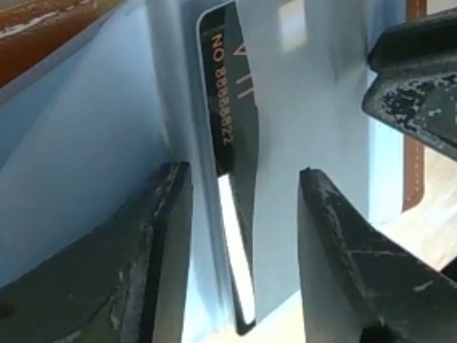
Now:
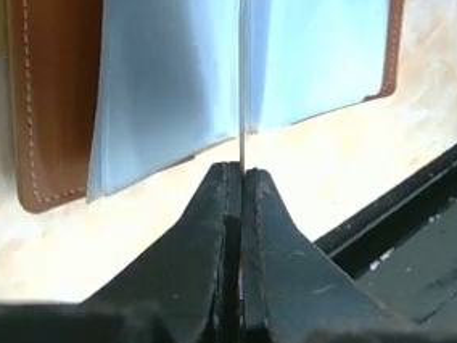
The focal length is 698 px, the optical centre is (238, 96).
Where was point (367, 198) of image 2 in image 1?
hidden
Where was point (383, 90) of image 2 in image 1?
[408, 201]
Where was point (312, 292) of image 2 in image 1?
on the gripper
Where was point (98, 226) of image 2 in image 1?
out of view
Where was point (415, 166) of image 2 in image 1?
[443, 262]
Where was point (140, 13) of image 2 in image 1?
hidden
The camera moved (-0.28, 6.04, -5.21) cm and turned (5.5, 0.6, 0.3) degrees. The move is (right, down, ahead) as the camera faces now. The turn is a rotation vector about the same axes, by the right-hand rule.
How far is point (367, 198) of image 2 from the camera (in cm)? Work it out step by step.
Same point in image 1: hidden, so can't triangulate
Depth ~ 30.5 cm
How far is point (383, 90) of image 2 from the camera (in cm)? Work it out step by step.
Same point in image 1: (408, 201)
Lens distortion: small
Without the rotation = (408, 201) rotated by (-5.5, -0.6, -0.3) degrees = (404, 269)
Parallax in y = 269 - 90 = 179 px
Pixels from centre = 269 - 96 = 173 px
Depth = (focal length * move down - pixels from centre * move ahead) / parallax = (698 * 6.04 - 173 * (-5.21)) / 179 = (4215.92 - (-901.33)) / 179 = 5117.25 / 179 = 28.6 cm
